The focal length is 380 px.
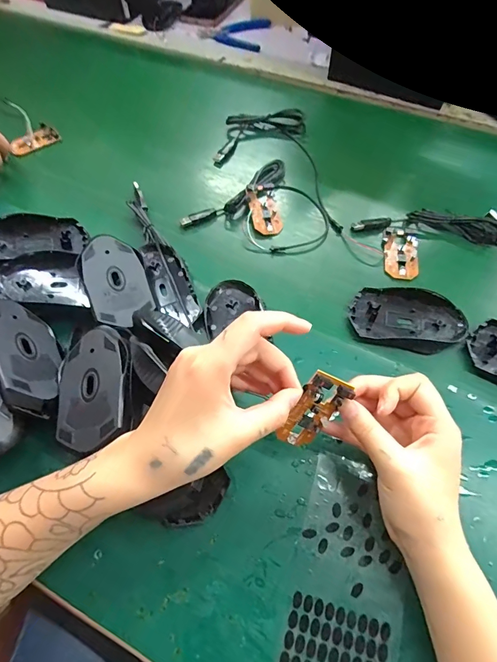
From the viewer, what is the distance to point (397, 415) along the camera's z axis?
0.990 feet

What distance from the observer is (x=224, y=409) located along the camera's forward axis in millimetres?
242

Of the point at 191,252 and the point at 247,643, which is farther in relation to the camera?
the point at 191,252

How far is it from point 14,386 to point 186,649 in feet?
0.774

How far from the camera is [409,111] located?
1.873ft

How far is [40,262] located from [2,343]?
112mm

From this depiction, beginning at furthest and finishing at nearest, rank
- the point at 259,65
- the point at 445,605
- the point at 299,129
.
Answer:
1. the point at 259,65
2. the point at 299,129
3. the point at 445,605

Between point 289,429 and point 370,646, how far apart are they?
158 millimetres

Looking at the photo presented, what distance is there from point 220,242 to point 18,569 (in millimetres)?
359

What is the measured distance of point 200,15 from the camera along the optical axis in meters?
0.704

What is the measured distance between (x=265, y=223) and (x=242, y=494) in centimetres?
30.4

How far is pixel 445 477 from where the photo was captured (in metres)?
0.259

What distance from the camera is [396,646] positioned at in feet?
0.887

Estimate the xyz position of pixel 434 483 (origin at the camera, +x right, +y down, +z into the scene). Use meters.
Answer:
(0.125, 0.102, 0.256)

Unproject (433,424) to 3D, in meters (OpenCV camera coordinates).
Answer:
(0.130, 0.066, 0.269)

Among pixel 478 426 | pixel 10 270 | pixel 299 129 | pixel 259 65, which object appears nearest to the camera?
pixel 478 426

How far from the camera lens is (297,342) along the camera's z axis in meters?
0.384

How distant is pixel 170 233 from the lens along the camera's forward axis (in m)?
0.459

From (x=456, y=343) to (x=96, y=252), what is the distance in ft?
1.227

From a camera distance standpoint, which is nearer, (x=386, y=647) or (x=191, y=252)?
(x=386, y=647)

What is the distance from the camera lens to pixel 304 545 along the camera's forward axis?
30.3cm

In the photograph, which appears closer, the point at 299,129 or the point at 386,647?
the point at 386,647

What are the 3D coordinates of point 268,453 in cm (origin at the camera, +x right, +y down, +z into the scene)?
(1.7, 10.6, 33.2)
